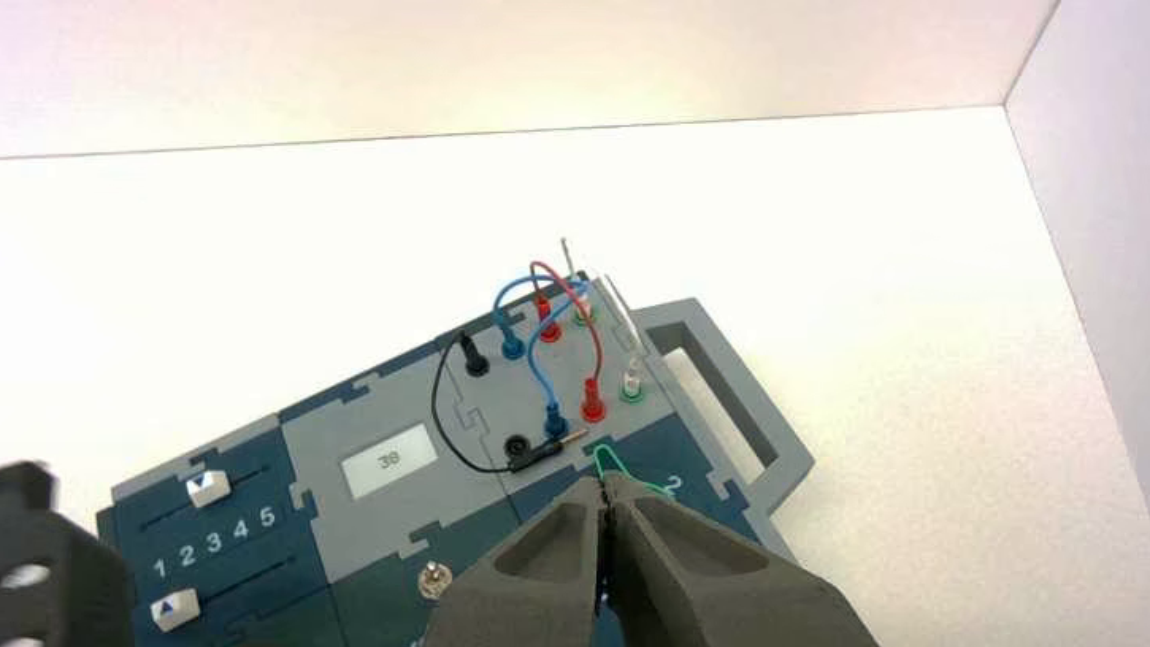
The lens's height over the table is 0.414 m.
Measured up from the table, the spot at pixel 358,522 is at 0.084 m.
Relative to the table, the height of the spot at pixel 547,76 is 0.052 m.
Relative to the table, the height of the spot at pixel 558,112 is 0.016 m.
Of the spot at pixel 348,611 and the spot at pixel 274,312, the spot at pixel 274,312 is lower.
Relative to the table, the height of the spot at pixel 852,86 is 0.026 m.
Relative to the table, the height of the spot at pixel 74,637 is 0.286 m.
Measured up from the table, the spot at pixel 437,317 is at 0.000 m.
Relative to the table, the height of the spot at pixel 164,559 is 0.086 m.
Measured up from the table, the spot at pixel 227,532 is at 0.086 m.
